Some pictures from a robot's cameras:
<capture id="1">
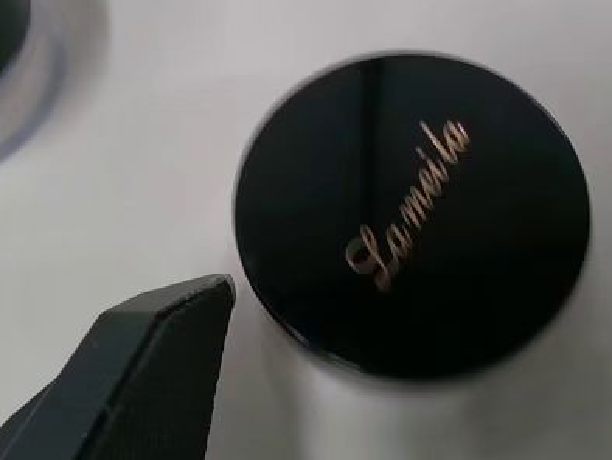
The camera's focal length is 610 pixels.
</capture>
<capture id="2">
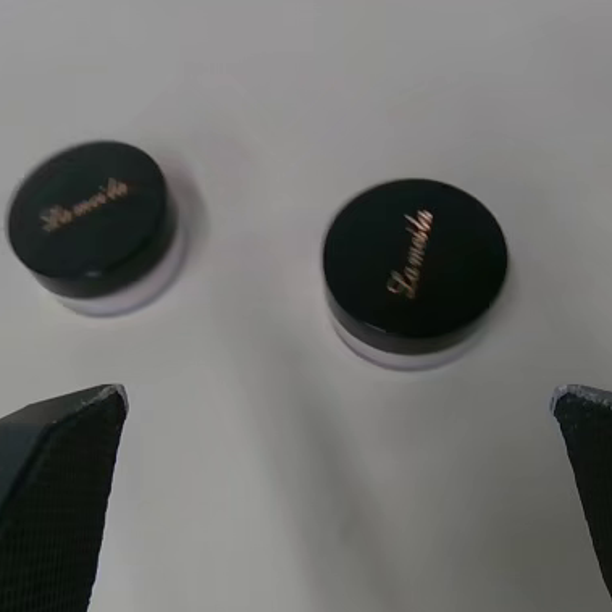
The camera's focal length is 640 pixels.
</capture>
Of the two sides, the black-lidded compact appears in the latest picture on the right.
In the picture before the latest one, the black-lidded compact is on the right.
